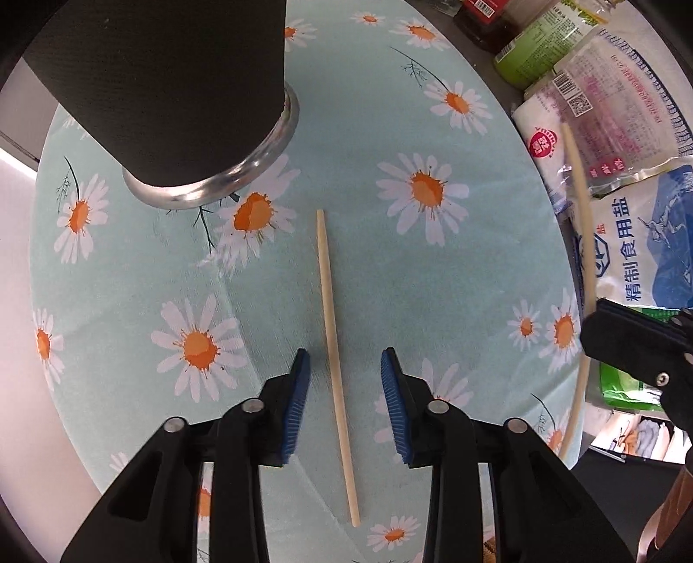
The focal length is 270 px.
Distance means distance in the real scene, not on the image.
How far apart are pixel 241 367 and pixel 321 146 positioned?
0.128 meters

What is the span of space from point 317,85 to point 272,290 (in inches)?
5.44

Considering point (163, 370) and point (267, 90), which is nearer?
point (267, 90)

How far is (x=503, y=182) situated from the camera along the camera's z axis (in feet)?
0.525

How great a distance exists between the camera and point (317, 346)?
0.426 feet

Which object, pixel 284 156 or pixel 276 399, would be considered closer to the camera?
pixel 276 399

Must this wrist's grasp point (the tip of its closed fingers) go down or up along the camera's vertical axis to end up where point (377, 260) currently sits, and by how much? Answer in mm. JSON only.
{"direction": "up", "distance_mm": 50}

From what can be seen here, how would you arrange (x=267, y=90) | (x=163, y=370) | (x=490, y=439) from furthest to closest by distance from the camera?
1. (x=163, y=370)
2. (x=267, y=90)
3. (x=490, y=439)

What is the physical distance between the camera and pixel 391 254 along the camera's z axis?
5.52 inches

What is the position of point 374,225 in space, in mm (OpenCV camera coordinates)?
(14, -34, 140)

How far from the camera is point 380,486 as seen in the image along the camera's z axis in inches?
5.13

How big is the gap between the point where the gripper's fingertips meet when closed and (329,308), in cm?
2.7

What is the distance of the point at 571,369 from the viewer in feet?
0.544

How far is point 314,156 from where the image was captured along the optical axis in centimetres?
13.6

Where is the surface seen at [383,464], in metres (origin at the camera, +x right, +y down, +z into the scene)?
(0.020, 0.102, 0.132)

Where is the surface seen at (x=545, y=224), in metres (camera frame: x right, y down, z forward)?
(0.157, -0.052, 0.166)

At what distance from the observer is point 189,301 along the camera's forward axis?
119 millimetres

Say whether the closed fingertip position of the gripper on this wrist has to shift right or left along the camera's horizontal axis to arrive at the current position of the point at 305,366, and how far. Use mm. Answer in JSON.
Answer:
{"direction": "left", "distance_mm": 19}

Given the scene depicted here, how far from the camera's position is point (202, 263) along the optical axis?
122 mm

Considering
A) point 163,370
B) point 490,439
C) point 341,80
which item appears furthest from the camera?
point 341,80

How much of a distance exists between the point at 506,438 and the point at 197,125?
15.4cm

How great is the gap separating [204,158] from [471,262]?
0.156 metres

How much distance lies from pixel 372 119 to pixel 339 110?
0.071 feet

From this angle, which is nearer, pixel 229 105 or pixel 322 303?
pixel 229 105

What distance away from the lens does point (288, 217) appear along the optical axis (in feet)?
0.431

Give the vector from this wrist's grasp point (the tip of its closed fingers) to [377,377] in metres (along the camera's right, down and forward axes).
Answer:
(0.016, 0.011, 0.004)

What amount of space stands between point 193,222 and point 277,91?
81mm
